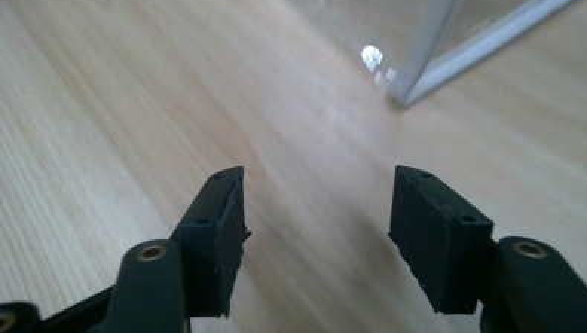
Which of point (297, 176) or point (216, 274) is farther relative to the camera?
point (297, 176)

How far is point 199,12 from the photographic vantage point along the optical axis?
17.3 centimetres

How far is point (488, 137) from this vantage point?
131 mm

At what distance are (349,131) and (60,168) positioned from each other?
118 mm

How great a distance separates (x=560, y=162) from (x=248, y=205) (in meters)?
0.12

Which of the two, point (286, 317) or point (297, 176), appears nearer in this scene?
point (286, 317)

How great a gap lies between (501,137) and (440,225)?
0.09 m

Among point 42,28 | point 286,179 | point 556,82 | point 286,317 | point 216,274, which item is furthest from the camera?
point 42,28

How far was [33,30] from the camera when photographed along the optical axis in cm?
17.2

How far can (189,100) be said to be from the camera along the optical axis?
0.470 feet

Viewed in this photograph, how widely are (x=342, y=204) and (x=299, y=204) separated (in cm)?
1.6

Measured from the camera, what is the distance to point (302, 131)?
0.438ft

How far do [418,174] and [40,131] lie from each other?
5.97 inches

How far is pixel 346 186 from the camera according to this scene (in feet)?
0.40

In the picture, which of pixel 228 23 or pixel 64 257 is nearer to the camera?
pixel 64 257

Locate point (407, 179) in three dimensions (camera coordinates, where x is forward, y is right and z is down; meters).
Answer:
(0.083, 0.030, 0.003)

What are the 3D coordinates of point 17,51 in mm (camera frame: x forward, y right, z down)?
(163, -141, -59)

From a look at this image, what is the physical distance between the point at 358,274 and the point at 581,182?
0.09 metres

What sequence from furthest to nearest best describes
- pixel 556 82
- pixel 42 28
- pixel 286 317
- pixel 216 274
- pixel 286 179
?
pixel 42 28
pixel 556 82
pixel 286 179
pixel 286 317
pixel 216 274

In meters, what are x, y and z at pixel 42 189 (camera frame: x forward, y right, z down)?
(0.123, -0.097, 0.009)

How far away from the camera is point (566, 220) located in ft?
0.37

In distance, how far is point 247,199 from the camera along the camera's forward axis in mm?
119

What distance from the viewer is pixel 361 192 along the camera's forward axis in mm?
120
